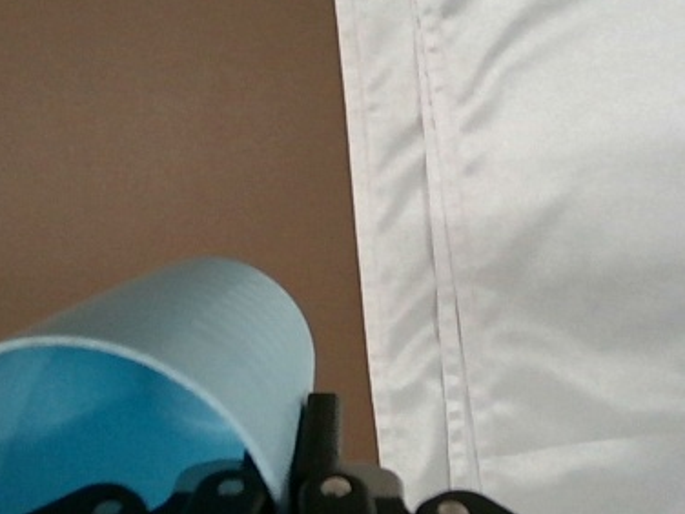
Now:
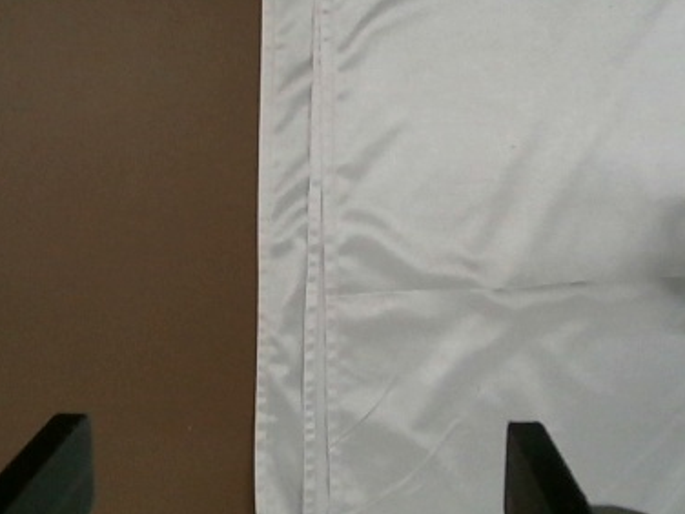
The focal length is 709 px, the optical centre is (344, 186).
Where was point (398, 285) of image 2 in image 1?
[585, 433]
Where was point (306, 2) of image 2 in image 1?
[404, 39]
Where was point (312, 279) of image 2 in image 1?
[456, 437]
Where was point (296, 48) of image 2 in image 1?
[396, 107]
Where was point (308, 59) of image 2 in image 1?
[416, 120]
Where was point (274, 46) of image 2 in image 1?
[364, 108]
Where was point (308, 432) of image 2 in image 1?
out of view
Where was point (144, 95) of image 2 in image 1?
[190, 199]
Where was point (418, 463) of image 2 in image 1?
out of view
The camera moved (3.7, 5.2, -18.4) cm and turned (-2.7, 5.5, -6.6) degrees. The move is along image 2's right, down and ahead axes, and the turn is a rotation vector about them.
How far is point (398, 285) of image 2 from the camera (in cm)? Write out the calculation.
In image 1: (585, 433)
Lens distortion: small
With the camera's turn undone = (585, 433) rotated by (2.7, -5.5, 6.6) degrees = (482, 412)
Parallax in y = 412 − 285 = 127 px
Pixels from centre = 412 − 186 = 226 px
Depth = (focal length × move down − pixels from centre × move ahead) / parallax = (709 × 5.2 − 226 × (-18.4)) / 127 = (3686.8 − (-4158.4)) / 127 = 7845.2 / 127 = 61.8 cm
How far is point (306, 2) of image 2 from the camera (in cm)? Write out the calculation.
In image 1: (404, 39)
Lens distortion: small
With the camera's turn undone = (404, 39) rotated by (2.7, -5.5, 6.6) degrees = (355, 9)
Parallax in x = 355 − 306 = 49 px
Pixels from centre = 355 − 344 = 11 px
Depth = (focal length × move right − pixels from centre × move ahead) / parallax = (709 × 3.7 − 11 × (-18.4)) / 49 = (2623.3 − (-202.4)) / 49 = 2825.7 / 49 = 57.7 cm
